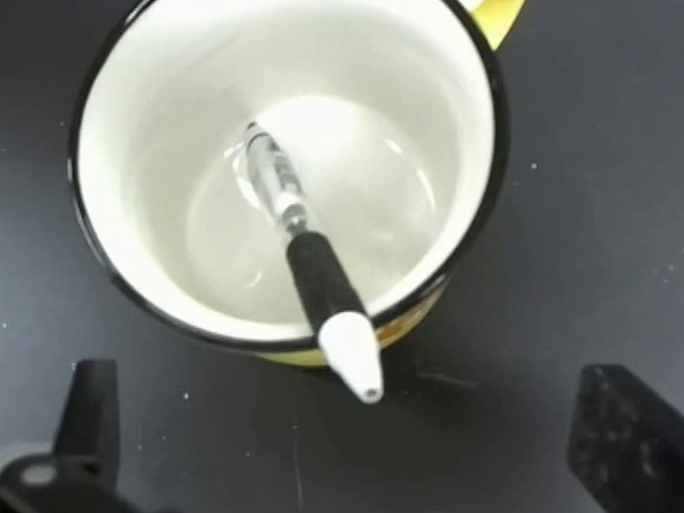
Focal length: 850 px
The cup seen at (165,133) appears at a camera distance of 20.4 cm.
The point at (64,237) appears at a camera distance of 27.8 cm.
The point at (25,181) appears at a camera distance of 28.3 cm.
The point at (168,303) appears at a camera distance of 18.4 cm.
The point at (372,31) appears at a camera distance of 19.7 cm.
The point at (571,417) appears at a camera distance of 25.3 cm.
